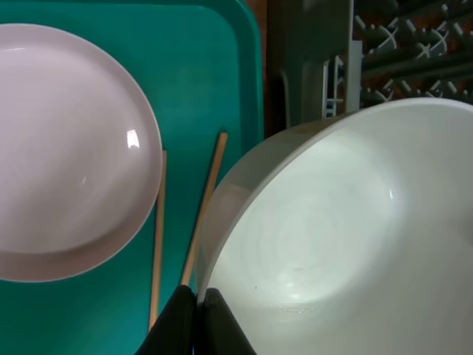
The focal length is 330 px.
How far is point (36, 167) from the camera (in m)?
0.254
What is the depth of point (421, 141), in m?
0.109
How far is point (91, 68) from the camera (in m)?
0.247
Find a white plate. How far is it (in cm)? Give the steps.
Position in the image: (23, 137)
Opposite edges: (22, 24), (22, 280)
Size in the image = 280 - 24 = 256 px
Actual size ~ 18.4 cm
Depth = focal length * actual size / size in the image = 330 * 18.4 / 256 = 23.7 cm
